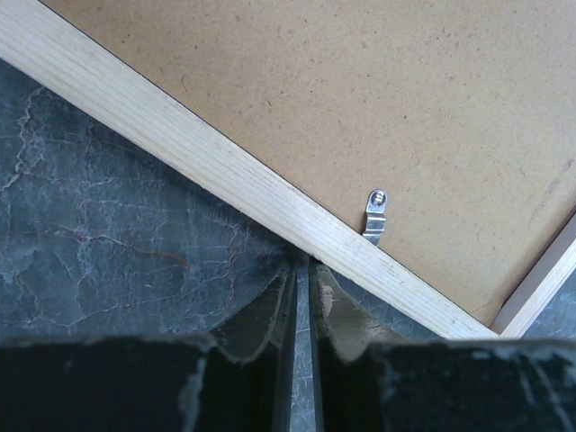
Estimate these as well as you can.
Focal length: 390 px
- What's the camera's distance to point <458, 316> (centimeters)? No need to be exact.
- 17cm
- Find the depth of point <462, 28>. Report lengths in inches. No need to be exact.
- 5in
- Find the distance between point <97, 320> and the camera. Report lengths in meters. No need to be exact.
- 0.14m
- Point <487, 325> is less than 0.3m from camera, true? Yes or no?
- yes
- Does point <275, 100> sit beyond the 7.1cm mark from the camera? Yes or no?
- yes
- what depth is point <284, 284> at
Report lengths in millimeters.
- 112mm
